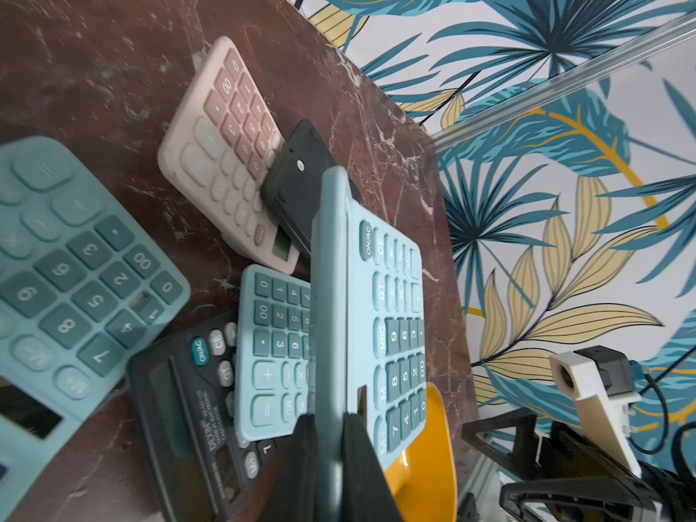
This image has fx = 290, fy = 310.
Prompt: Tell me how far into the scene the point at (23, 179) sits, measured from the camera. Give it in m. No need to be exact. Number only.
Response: 0.14

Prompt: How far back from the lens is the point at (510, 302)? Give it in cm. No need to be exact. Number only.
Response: 74

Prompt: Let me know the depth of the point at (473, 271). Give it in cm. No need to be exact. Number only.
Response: 79

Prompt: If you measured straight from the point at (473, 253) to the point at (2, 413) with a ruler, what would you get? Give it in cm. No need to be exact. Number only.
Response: 83

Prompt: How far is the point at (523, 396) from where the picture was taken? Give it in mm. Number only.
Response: 719

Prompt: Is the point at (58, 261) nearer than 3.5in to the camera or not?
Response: No

